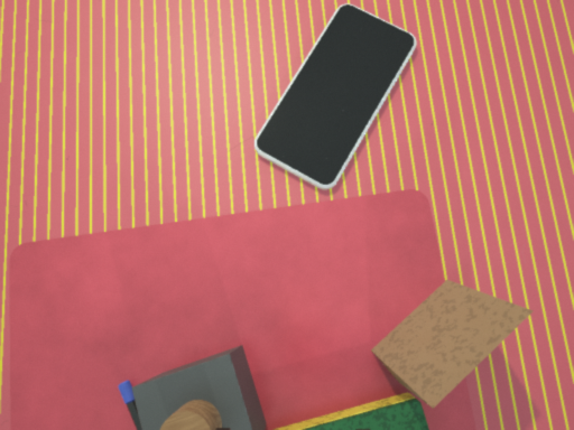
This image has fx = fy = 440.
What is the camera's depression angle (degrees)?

78

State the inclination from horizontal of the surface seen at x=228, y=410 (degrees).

0

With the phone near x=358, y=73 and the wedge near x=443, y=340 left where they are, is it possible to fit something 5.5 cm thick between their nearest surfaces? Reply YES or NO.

YES

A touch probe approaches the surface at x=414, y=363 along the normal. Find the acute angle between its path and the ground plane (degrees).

20

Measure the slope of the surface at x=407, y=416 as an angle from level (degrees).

0

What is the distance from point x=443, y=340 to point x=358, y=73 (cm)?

21.1

